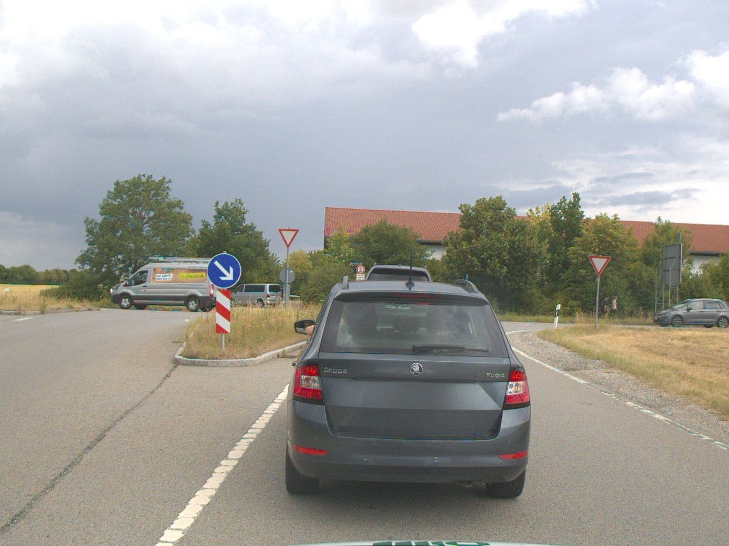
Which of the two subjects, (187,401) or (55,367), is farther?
(55,367)

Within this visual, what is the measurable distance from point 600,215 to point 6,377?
49667 millimetres

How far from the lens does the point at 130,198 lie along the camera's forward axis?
5003 centimetres

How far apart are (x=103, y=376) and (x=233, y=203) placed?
5864cm

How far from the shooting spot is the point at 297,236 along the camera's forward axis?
2841 centimetres

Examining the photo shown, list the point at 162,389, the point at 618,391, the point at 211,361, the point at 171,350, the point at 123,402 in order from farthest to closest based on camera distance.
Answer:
the point at 171,350
the point at 211,361
the point at 618,391
the point at 162,389
the point at 123,402

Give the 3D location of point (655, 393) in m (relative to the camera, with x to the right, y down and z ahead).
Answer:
(4.34, 1.72, 10.82)

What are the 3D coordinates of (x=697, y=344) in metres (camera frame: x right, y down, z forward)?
(10.07, 2.06, 21.90)

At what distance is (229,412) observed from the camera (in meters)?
8.14

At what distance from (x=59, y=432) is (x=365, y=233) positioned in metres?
52.6

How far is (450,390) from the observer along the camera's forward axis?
4375mm

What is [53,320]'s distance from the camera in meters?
23.2

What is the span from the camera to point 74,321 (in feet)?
75.3

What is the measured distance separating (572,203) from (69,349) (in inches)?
2012

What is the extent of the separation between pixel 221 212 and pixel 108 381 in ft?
187

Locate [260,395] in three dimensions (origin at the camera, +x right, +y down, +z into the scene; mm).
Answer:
(-1306, 1478, 9365)

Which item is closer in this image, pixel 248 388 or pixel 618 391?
pixel 248 388

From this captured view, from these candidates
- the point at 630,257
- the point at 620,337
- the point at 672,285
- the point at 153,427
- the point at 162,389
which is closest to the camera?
the point at 153,427

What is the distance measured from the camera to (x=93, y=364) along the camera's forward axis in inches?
486

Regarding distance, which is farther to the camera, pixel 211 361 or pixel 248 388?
pixel 211 361

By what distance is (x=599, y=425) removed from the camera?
8.04m

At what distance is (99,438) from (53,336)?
11.7 m

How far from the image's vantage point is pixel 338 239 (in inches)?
2476
